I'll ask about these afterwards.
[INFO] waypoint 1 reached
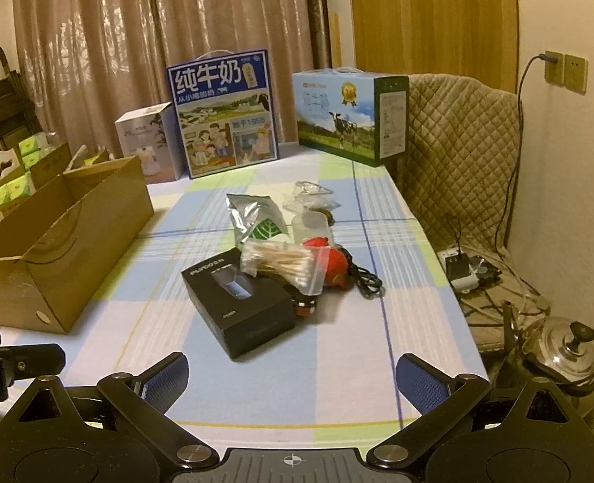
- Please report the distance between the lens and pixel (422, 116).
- 818 millimeters.
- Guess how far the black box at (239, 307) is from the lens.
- 327 millimeters.
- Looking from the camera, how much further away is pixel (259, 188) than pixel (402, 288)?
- 291 millimeters.
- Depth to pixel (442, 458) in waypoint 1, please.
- 49 millimeters.
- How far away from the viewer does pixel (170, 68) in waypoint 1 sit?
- 626 millimeters.
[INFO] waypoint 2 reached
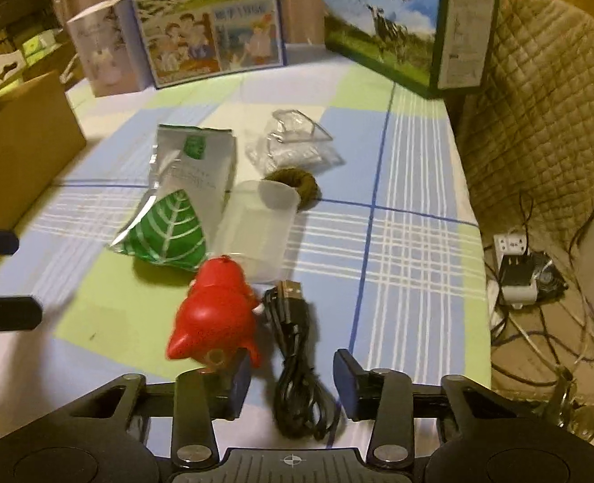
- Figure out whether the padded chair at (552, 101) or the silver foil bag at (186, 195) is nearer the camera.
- The silver foil bag.
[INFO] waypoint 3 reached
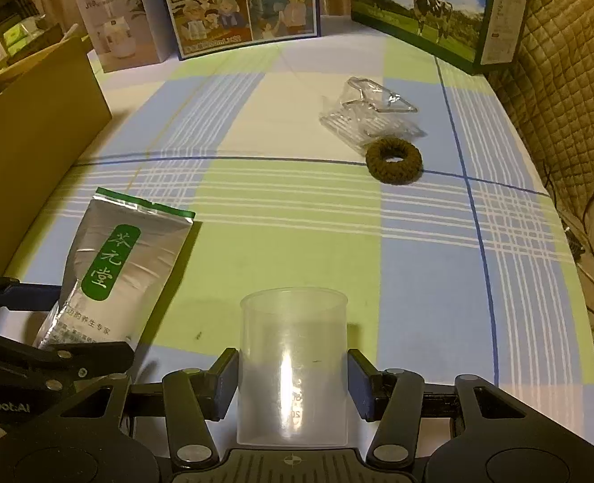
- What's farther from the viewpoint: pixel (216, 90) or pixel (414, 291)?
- Pixel (216, 90).
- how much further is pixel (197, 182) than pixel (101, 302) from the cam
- 106 millimeters.
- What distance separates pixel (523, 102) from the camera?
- 508 millimeters.
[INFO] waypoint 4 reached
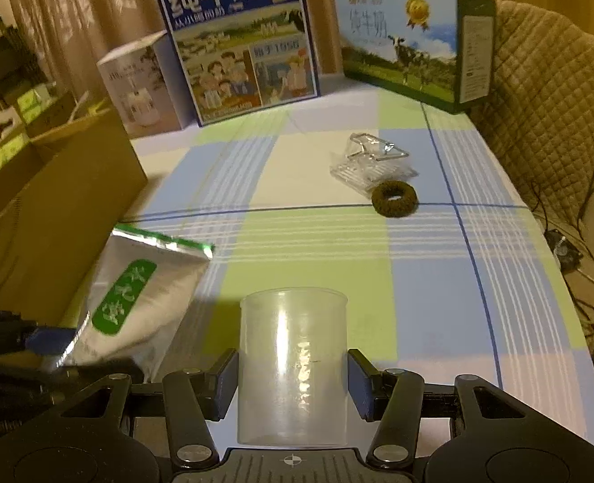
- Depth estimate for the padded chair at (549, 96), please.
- 538 millimeters.
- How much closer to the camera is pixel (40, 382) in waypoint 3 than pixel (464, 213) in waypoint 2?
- 170 millimeters.
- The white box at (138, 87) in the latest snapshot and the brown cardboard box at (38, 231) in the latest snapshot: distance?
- 366 millimeters.
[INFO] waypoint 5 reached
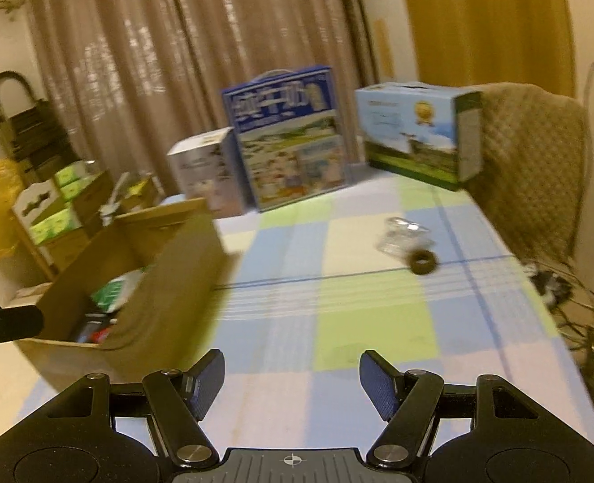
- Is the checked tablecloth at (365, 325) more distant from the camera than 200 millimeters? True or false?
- True.
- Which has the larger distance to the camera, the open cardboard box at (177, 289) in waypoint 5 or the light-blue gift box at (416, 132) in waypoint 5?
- The light-blue gift box.
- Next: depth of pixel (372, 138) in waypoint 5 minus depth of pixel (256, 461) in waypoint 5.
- 735 millimeters.
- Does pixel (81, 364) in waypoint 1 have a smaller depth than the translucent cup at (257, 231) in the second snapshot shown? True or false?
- False.
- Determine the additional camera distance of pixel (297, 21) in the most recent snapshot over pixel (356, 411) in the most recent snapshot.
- 1038 millimeters.
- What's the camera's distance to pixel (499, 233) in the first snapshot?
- 940 millimeters.
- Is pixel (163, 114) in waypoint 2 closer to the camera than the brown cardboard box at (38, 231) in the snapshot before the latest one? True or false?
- False.
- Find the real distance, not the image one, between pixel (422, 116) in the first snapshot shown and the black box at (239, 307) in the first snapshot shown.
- 752 millimeters.
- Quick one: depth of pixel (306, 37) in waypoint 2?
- 589 millimeters.
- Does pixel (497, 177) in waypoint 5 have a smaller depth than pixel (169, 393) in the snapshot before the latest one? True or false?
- False.
